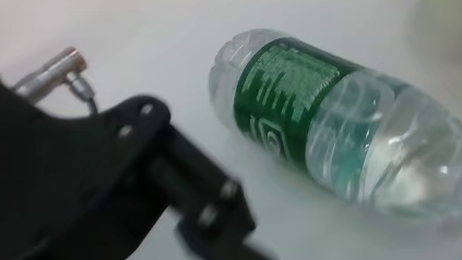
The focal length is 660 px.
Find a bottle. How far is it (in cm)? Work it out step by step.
Pixel: (371, 139)
Endpoints: (349, 201), (401, 81)
Apparent size = √((401 - 349)² + (201 - 81)²) = 131 px
Real size ≈ 5.8 cm
Depth = focal length · real size / apparent size = 660 · 5.8 / 131 = 29.2 cm
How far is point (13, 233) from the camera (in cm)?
16.5
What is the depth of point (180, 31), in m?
0.47
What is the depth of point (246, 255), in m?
0.19
